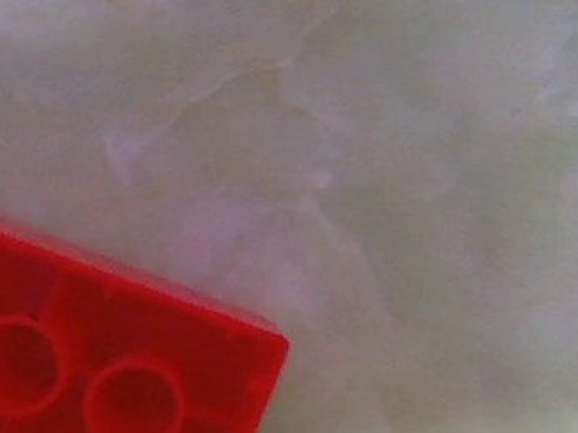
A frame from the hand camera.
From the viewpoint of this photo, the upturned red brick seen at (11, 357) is 0.085 m away.
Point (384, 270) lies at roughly 0.111 m from the camera.
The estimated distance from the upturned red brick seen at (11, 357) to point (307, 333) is 0.046 m.
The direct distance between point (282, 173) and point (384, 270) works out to 0.023 m.
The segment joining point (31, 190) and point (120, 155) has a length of 0.015 m.
